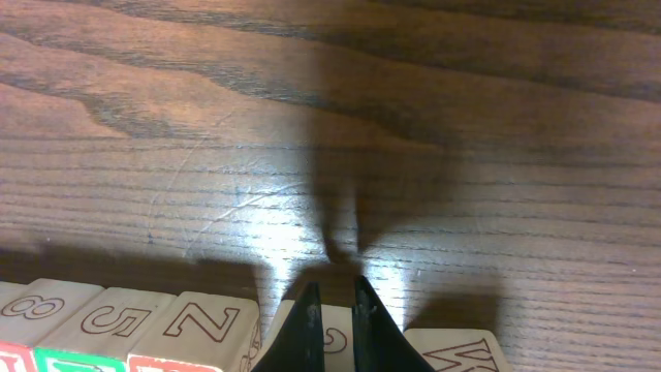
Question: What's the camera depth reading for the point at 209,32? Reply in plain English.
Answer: The point at 209,32 lies at roughly 0.094 m from the camera.

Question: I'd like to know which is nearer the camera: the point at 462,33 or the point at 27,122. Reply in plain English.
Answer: For the point at 462,33 versus the point at 27,122, closer to the camera is the point at 462,33.

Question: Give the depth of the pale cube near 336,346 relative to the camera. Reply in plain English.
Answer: From the viewpoint of this photo, the pale cube near 336,346 is 0.101 m away.

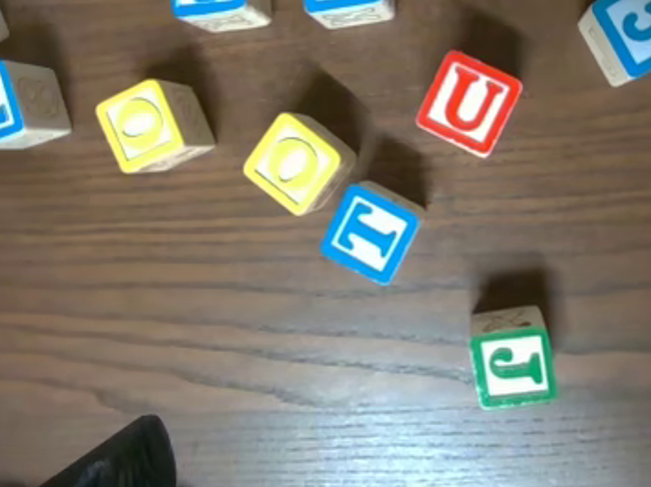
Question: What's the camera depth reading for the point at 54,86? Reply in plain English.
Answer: The point at 54,86 lies at roughly 0.283 m from the camera.

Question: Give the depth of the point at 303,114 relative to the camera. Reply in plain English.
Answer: From the viewpoint of this photo, the point at 303,114 is 0.244 m away.

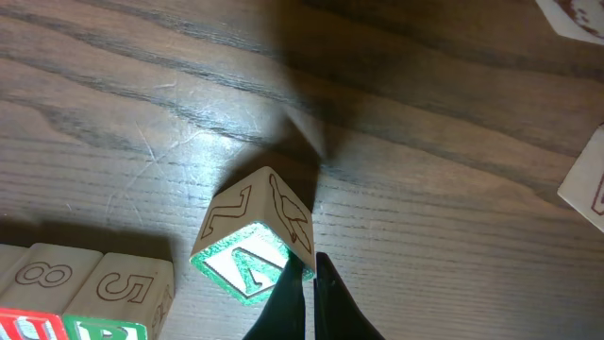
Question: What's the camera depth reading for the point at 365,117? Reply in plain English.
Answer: The point at 365,117 lies at roughly 0.102 m from the camera.

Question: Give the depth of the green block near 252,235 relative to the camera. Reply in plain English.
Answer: From the viewpoint of this photo, the green block near 252,235 is 0.091 m away.

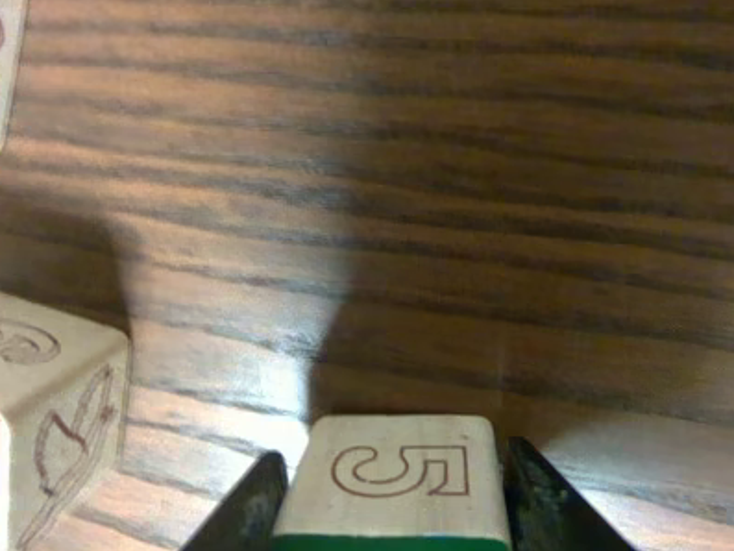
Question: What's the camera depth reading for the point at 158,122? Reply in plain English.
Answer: The point at 158,122 lies at roughly 0.098 m from the camera.

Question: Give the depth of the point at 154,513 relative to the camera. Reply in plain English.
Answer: From the viewpoint of this photo, the point at 154,513 is 0.120 m away.

